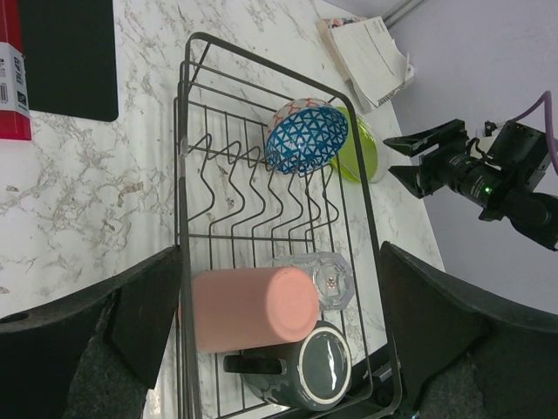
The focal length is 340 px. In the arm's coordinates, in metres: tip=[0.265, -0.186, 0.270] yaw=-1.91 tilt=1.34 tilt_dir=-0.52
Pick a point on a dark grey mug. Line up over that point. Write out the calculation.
Dark grey mug: pixel (305, 374)
Where the gripper would land: (123, 309)
Gap right in the image ≈ 0.147 m
Gap up in the image ≈ -0.058 m
Image right, in the arm's axes = (cos(yaw), sin(yaw)) = (cos(-1.91), sin(-1.91)) = (-0.333, -0.943)
Image up, in the arm's axes = (-sin(yaw), cos(yaw)) = (0.943, -0.333)
Move = gap right × image right + gap up × image up = 0.147 × (-0.333, -0.943) + (-0.058) × (0.943, -0.333) = (-0.104, -0.119) m
Target = tip + move = (0.265, -0.186) + (-0.104, -0.119) = (0.161, -0.305) m
Length of the move = √((-0.104)² + (-0.119)²) = 0.158 m
Lined up already (within 0.02 m)? 0.158 ≥ 0.02, so no
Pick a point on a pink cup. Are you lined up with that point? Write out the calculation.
Pink cup: pixel (248, 307)
Where the gripper would land: (123, 309)
Gap right in the image ≈ 0.067 m
Gap up in the image ≈ -0.005 m
Image right, in the arm's axes = (cos(yaw), sin(yaw)) = (cos(-1.91), sin(-1.91)) = (-0.333, -0.943)
Image up, in the arm's axes = (-sin(yaw), cos(yaw)) = (0.943, -0.333)
Move = gap right × image right + gap up × image up = 0.067 × (-0.333, -0.943) + (-0.005) × (0.943, -0.333) = (-0.027, -0.062) m
Target = tip + move = (0.265, -0.186) + (-0.027, -0.062) = (0.238, -0.248) m
Length of the move = √((-0.027)² + (-0.062)²) = 0.068 m
Lined up (within 0.02 m)? 0.068 ≥ 0.02, so no
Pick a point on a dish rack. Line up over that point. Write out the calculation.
Dish rack: pixel (245, 213)
Where the gripper would land: (123, 309)
Gap right in the image ≈ 0.133 m
Gap up in the image ≈ 0.136 m
Image right, in the arm's axes = (cos(yaw), sin(yaw)) = (cos(-1.91), sin(-1.91)) = (-0.333, -0.943)
Image up, in the arm's axes = (-sin(yaw), cos(yaw)) = (0.943, -0.333)
Move = gap right × image right + gap up × image up = 0.133 × (-0.333, -0.943) + 0.136 × (0.943, -0.333) = (0.084, -0.171) m
Target = tip + move = (0.265, -0.186) + (0.084, -0.171) = (0.349, -0.357) m
Length of the move = √(0.084² + (-0.171)²) = 0.191 m
Lined up already (within 0.02 m)? 0.191 ≥ 0.02, so no
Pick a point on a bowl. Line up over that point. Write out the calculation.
Bowl: pixel (307, 130)
Where the gripper would land: (123, 309)
Gap right in the image ≈ 0.169 m
Gap up in the image ≈ 0.236 m
Image right, in the arm's axes = (cos(yaw), sin(yaw)) = (cos(-1.91), sin(-1.91)) = (-0.333, -0.943)
Image up, in the arm's axes = (-sin(yaw), cos(yaw)) = (0.943, -0.333)
Move = gap right × image right + gap up × image up = 0.169 × (-0.333, -0.943) + 0.236 × (0.943, -0.333) = (0.166, -0.238) m
Target = tip + move = (0.265, -0.186) + (0.166, -0.238) = (0.431, -0.424) m
Length of the move = √(0.166² + (-0.238)²) = 0.290 m
Lined up already (within 0.02 m)? 0.290 ≥ 0.02, so no
